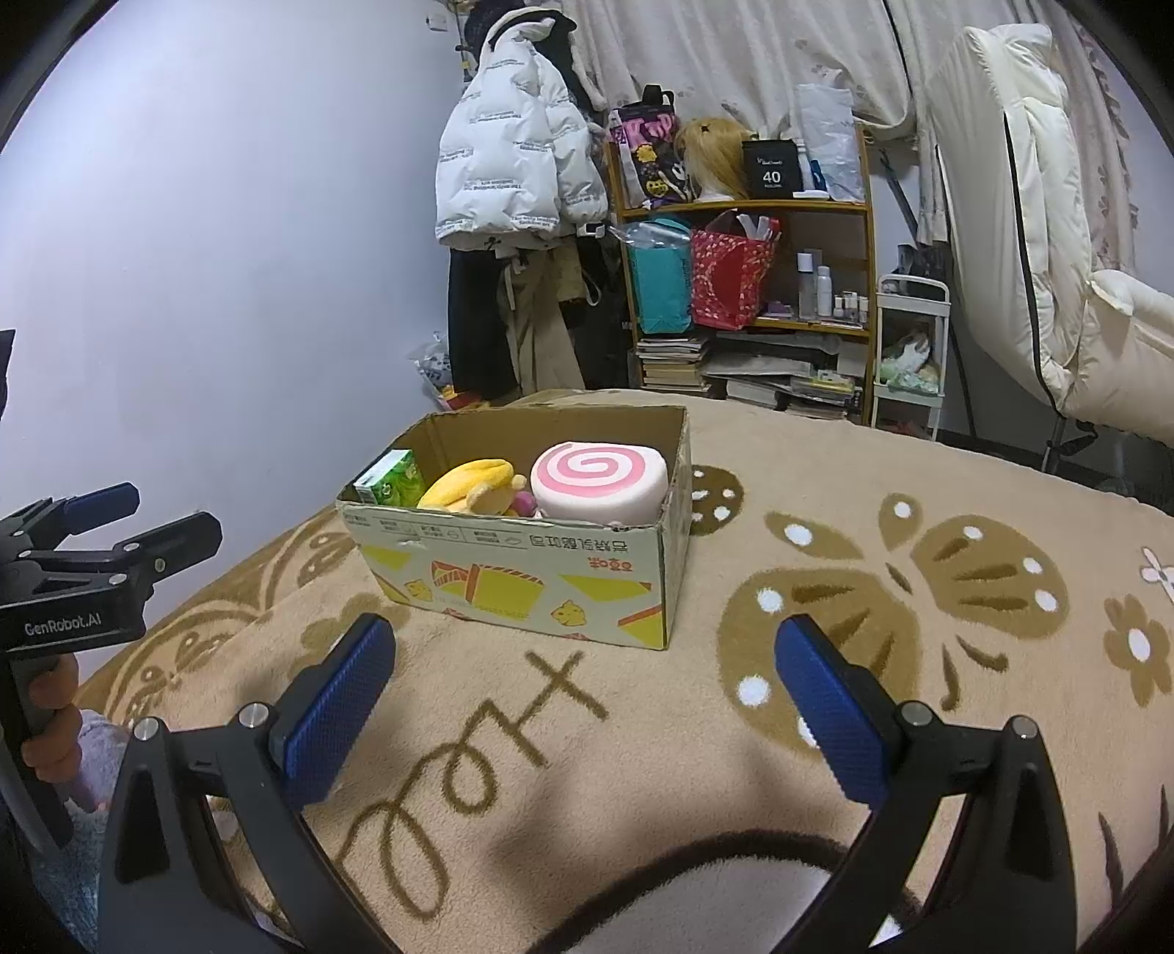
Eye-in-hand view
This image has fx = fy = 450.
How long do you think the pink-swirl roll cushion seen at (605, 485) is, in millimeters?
78 millimeters
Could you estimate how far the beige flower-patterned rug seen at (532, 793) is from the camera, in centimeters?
21.3 centimeters
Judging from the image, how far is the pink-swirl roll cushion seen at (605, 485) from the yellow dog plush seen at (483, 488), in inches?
3.7 inches
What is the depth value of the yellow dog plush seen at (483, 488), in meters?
0.295 meters
